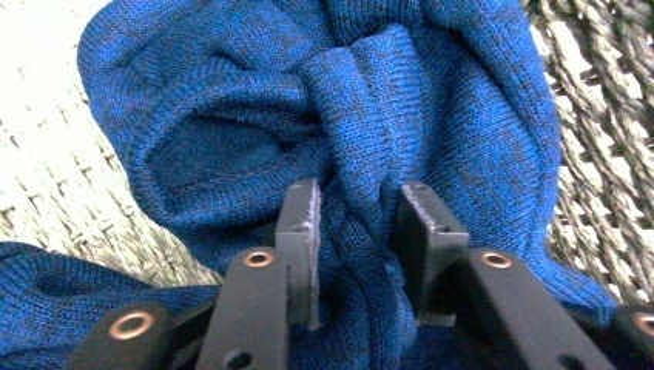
What's the range from the camera to the blue garment @ [440, 100], in m? Just the number.
0.098
I'd like the distance from the camera to the spot at [440, 248]. Answer in m. Just the number.
0.074
How long would a straight line from the blue garment @ [440, 100] to the spot at [440, 248] be, in m? Just the number.
0.046
Report the depth value at the spot at [560, 16]. Answer in m. Just the number.
0.100
Tell me the distance from the viewpoint to the spot at [448, 148]. Answer in m. Just the number.
0.095
The spot at [161, 105] is how far from the camera, in m? Just the number.
0.095
